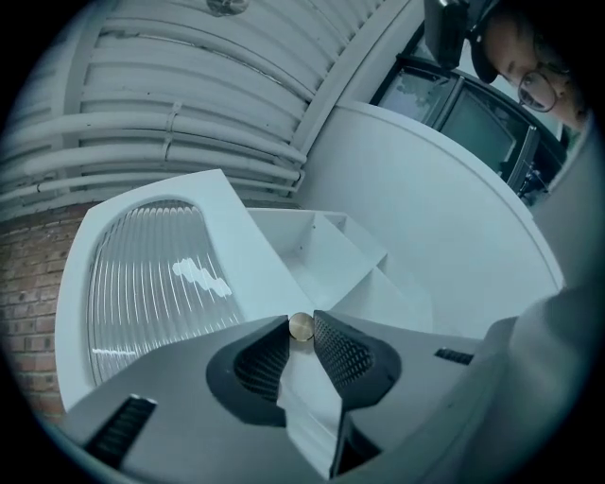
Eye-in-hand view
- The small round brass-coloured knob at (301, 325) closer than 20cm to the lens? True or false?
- true
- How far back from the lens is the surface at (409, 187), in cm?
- 78.5cm
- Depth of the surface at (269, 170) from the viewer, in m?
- 0.952m
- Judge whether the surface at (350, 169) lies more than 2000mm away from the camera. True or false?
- false
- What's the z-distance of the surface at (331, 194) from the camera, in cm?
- 117.4cm
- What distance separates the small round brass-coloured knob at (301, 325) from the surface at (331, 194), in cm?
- 119.7cm
